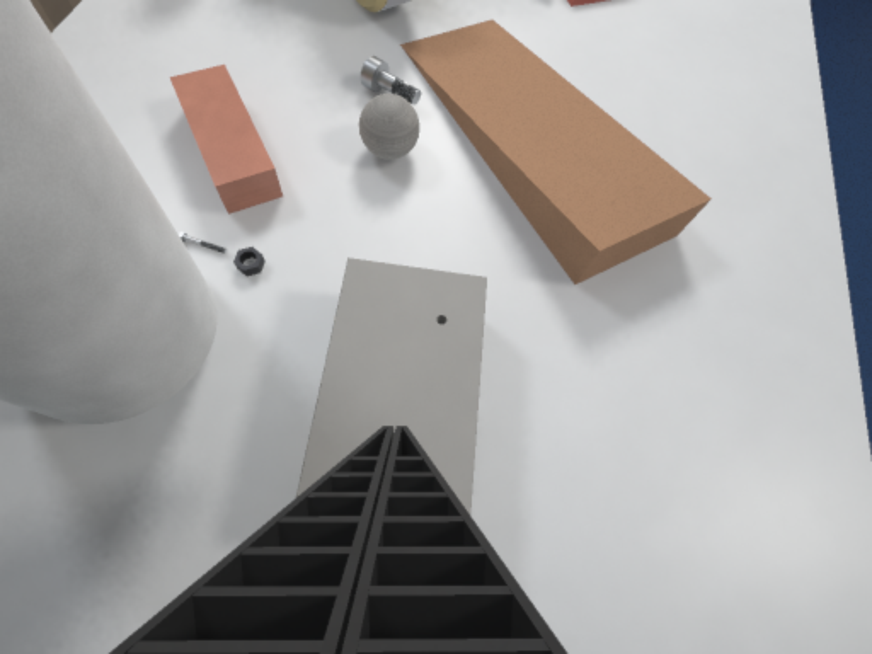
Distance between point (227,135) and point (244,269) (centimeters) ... 7.7
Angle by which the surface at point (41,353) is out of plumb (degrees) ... 1
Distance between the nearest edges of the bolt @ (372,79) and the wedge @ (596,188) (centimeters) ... 1.5
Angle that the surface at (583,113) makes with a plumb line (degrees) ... 81
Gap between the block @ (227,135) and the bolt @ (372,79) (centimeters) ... 7.4
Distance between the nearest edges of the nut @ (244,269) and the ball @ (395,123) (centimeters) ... 8.7
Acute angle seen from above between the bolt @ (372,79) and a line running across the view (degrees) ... 33
